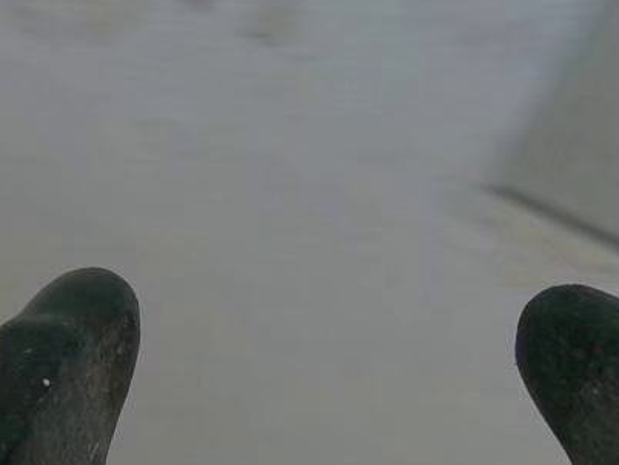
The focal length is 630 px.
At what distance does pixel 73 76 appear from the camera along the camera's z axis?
0.350m

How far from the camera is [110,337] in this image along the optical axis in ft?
0.278

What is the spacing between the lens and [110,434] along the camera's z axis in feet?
0.294

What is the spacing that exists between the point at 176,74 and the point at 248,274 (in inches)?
5.08

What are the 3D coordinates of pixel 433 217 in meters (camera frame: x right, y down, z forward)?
(0.073, -0.008, 0.371)

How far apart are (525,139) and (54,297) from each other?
0.309m

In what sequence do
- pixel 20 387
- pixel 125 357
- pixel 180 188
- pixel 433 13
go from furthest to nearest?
pixel 180 188 > pixel 433 13 > pixel 125 357 > pixel 20 387

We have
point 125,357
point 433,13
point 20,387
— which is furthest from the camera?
point 433,13

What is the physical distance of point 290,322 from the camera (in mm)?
406

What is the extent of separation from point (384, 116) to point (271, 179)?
74 mm

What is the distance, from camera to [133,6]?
13.14 inches

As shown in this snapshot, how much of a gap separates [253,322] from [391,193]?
125 mm

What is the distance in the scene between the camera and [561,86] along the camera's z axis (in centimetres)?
33.5

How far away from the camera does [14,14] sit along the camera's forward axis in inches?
13.34

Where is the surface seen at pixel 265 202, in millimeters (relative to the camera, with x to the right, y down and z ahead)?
(-26, -18, 374)

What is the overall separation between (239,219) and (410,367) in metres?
0.150

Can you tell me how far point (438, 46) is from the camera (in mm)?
331

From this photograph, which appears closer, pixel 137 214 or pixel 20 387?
pixel 20 387

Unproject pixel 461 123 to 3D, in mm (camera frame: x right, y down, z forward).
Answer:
(83, -59, 347)

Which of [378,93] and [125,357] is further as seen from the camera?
[378,93]

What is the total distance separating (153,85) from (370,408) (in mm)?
254

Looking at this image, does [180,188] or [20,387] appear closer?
[20,387]

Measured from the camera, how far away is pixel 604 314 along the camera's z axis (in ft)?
0.283
